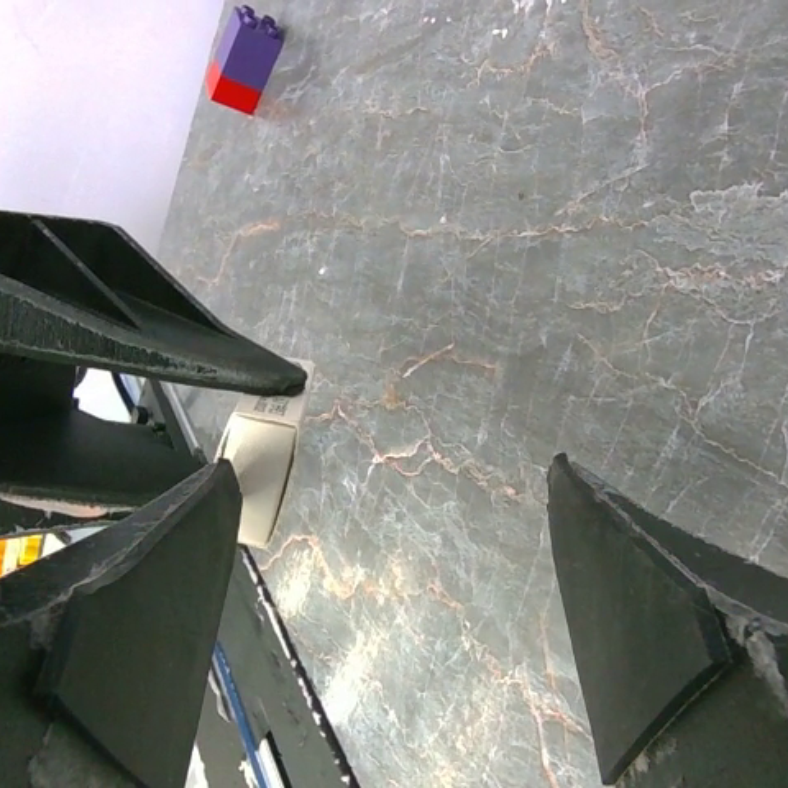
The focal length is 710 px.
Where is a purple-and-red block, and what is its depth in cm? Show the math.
Pixel: (250, 45)
Edge pixels: (217, 48), (272, 71)
Apparent size = √((272 - 217)² + (71 - 48)²) = 60 px
True size ≈ 3.9 cm
Distance from the camera = focal length × true size / apparent size = 710 × 3.9 / 60 = 46.1 cm
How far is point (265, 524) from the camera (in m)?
0.159
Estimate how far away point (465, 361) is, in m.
0.265
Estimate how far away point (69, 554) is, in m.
0.096
